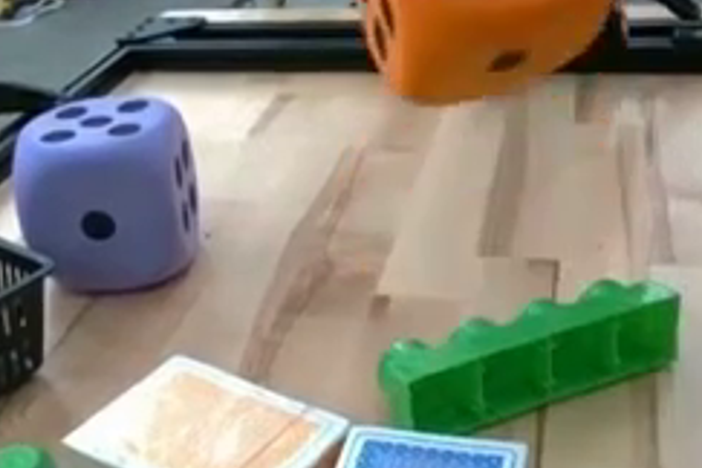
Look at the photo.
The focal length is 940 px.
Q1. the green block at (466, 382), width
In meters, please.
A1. 0.038 meters

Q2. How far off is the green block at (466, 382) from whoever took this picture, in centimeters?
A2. 36.3 centimeters

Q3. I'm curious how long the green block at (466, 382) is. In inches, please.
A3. 5.0 inches

